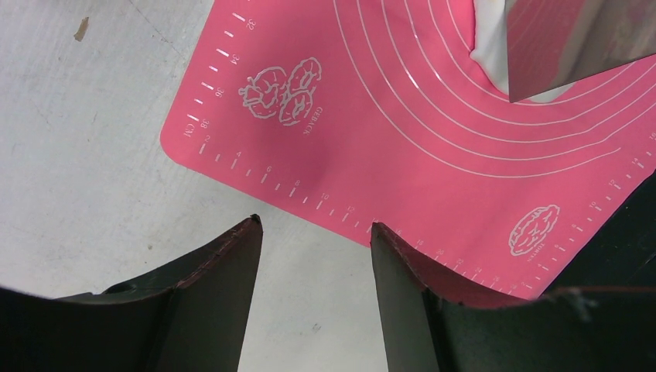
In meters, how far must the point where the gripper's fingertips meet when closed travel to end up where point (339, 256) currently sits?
0.086

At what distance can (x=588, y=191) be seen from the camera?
0.235 metres

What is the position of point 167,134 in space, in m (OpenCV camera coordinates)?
(-0.088, -0.031, 0.184)

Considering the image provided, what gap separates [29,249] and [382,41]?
24.0 cm

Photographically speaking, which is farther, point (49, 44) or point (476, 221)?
point (476, 221)

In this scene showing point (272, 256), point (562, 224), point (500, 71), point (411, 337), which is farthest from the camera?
point (562, 224)

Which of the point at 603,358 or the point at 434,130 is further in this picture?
the point at 434,130

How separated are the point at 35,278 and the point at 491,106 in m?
0.301

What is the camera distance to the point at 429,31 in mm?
181

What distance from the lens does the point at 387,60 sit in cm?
18.4

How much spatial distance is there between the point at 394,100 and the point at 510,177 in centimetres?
10.0

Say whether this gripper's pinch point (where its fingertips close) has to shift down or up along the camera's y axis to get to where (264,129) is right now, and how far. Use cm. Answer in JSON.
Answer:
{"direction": "up", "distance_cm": 5.2}

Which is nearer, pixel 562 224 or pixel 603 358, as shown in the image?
pixel 603 358

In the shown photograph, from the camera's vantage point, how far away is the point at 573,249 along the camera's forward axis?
0.255 m

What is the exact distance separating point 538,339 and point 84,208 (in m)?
0.228

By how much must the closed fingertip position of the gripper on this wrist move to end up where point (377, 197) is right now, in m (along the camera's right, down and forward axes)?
(0.038, -0.012, 0.066)

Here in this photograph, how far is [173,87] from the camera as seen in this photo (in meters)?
0.176

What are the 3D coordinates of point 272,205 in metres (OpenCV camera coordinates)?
(-0.033, 0.010, 0.209)

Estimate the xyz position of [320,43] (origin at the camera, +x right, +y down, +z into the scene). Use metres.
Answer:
(-0.003, -0.078, 0.176)

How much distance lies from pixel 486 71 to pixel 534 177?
83mm

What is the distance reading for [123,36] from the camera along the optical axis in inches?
6.44

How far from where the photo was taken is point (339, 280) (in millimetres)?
238

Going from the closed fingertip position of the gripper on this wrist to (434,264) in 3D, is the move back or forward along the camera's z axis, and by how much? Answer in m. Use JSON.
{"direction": "back", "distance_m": 0.056}

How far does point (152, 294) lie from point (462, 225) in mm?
211

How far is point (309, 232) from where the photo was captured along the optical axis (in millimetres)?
220

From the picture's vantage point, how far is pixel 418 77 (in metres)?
0.190

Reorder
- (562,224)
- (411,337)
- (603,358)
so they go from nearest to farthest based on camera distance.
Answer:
(603,358) → (411,337) → (562,224)
